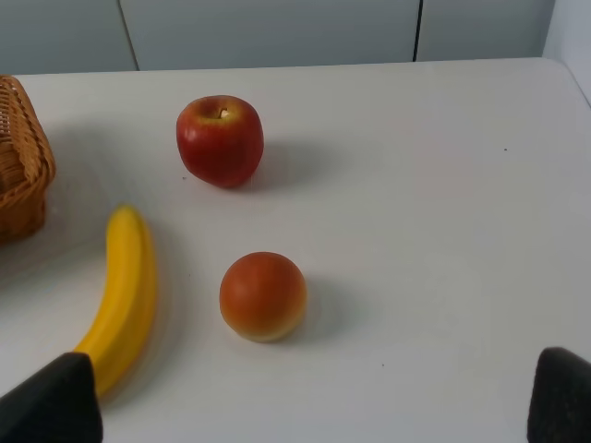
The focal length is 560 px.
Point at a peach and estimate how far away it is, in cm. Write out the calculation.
Pixel: (263, 295)
Edges: (263, 252), (263, 341)
Apparent size = 341 - 252 = 89 px
Real size ≈ 6.7 cm
Distance = focal length × real size / apparent size = 560 × 6.7 / 89 = 42.2 cm
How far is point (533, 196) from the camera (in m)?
0.519
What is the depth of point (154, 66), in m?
0.814
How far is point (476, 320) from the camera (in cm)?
43.8
